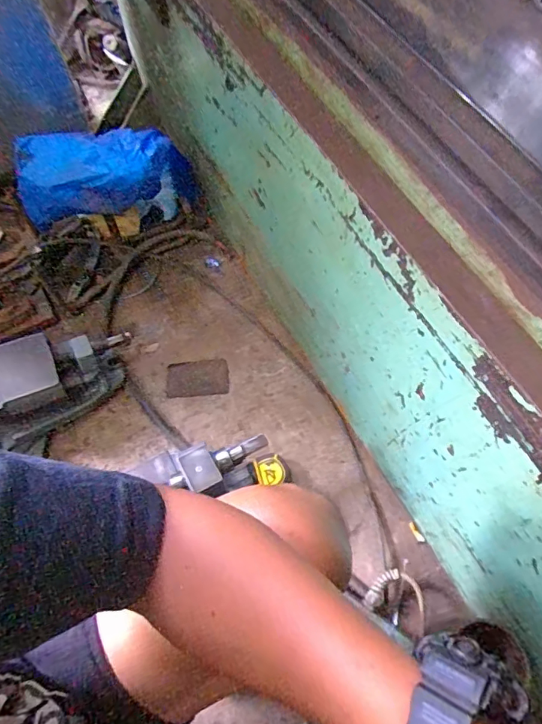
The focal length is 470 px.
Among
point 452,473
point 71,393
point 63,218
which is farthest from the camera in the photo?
point 63,218

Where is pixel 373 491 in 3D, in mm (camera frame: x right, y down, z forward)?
(181, 229, 837)

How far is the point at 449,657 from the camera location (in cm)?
22.9

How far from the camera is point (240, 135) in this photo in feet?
2.36

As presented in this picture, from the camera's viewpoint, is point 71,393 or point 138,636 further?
point 71,393

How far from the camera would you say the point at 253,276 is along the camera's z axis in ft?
3.27

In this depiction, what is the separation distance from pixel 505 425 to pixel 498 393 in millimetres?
34

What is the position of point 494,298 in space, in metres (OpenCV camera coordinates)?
(0.199, -0.057, 0.415)

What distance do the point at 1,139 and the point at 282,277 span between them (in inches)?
21.46

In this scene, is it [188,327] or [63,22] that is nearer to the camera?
[188,327]

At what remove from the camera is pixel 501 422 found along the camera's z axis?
0.43 m

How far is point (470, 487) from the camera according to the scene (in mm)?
549

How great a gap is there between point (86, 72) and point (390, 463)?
1228 millimetres

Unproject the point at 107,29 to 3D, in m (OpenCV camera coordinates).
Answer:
(-0.371, -0.755, 1.077)

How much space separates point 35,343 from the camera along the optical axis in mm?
797

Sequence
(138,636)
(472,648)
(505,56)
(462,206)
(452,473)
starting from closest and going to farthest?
(472,648) < (505,56) < (138,636) < (462,206) < (452,473)

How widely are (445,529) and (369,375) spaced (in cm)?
25.3

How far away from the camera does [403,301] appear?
49.4 centimetres

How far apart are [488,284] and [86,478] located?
36.0 centimetres

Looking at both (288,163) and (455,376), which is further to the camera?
(288,163)

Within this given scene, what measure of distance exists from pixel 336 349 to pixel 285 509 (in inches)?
15.58

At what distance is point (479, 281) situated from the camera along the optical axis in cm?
42.3

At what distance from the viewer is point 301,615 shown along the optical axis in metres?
0.26
